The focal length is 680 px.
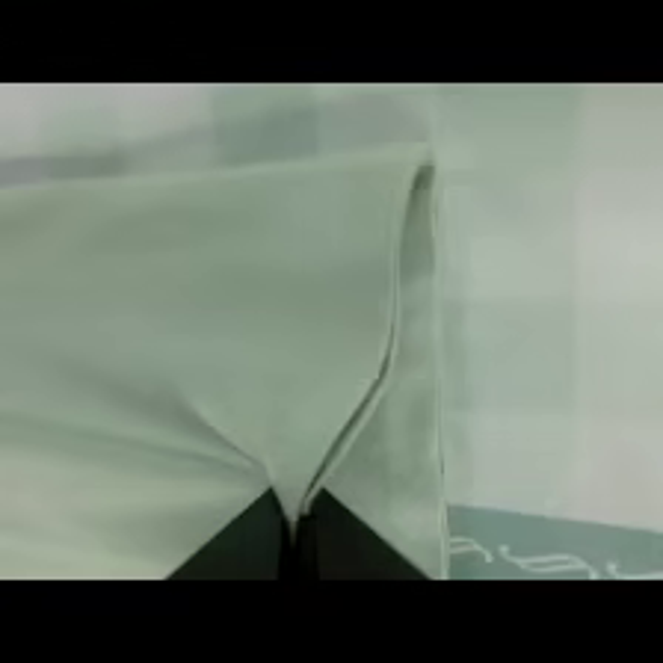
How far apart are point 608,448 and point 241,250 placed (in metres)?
0.151

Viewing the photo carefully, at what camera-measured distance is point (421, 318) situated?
25.0cm

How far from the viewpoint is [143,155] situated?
0.284 metres

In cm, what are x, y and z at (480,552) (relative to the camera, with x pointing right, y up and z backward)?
(7.6, -7.3, -26.9)

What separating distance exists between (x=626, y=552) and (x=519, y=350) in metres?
0.081

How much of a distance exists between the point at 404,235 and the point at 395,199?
1.3 centimetres

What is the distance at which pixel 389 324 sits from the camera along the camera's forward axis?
253 mm

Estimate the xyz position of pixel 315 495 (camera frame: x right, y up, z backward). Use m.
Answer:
(0.007, -0.034, -0.182)

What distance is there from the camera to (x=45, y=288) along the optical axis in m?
0.289

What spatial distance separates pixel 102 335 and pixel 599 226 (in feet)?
0.634

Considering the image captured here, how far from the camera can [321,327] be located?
0.861 feet

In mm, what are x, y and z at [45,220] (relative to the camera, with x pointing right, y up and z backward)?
(-103, 63, -288)

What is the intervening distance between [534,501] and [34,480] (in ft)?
0.702

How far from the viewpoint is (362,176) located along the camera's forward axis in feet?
0.804

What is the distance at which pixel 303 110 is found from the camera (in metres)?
0.249

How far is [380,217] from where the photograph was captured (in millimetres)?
246

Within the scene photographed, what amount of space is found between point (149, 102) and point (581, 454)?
0.215m

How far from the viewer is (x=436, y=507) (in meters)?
0.269
